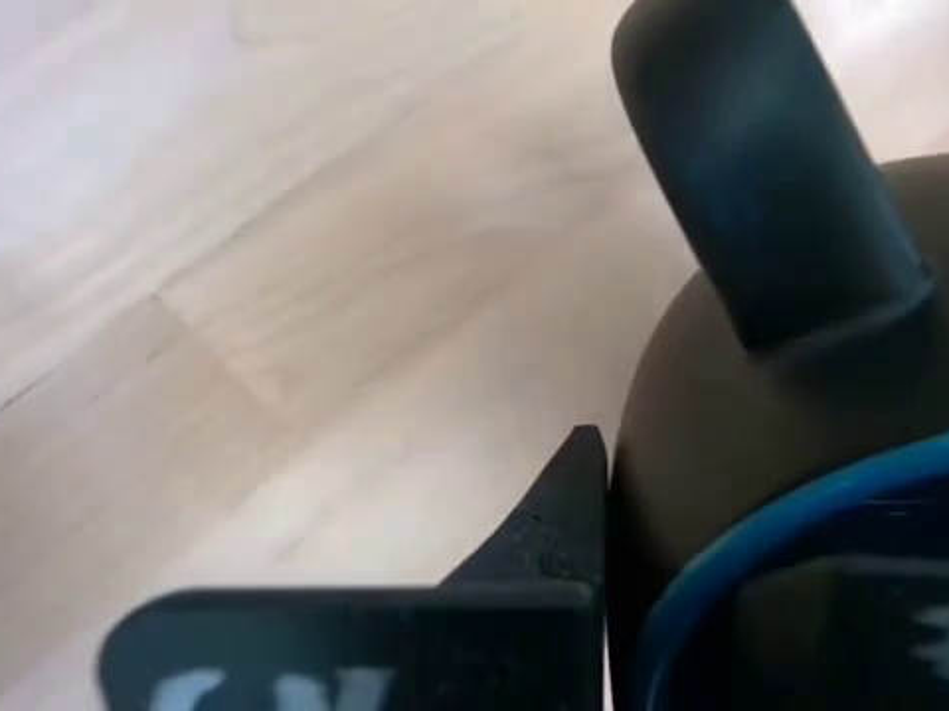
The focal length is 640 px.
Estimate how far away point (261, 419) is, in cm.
14.2
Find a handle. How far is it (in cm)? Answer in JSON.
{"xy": [768, 176], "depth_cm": 6.5}
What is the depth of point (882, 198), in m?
0.07
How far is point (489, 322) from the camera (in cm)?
15.6
